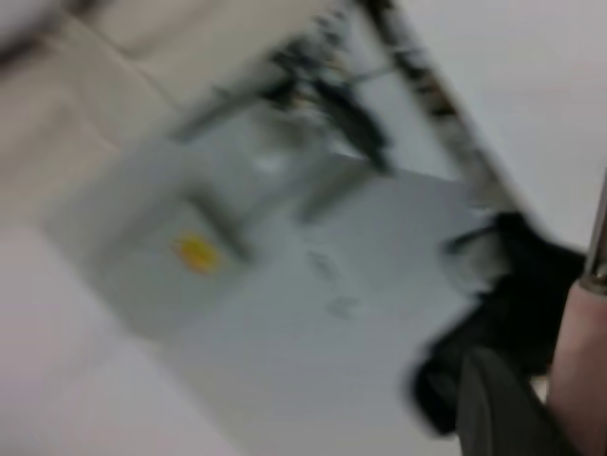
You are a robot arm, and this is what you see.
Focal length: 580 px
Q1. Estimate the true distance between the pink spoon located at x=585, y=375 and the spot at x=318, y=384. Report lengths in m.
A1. About 3.11 meters.

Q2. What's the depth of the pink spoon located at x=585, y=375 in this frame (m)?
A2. About 0.11 meters.

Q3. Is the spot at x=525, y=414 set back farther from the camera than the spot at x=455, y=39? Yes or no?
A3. No.

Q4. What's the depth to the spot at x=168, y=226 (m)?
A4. About 2.96 meters.

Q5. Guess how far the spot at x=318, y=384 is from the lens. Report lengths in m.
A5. About 3.12 meters.

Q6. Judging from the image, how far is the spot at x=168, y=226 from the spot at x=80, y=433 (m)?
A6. About 1.18 meters.

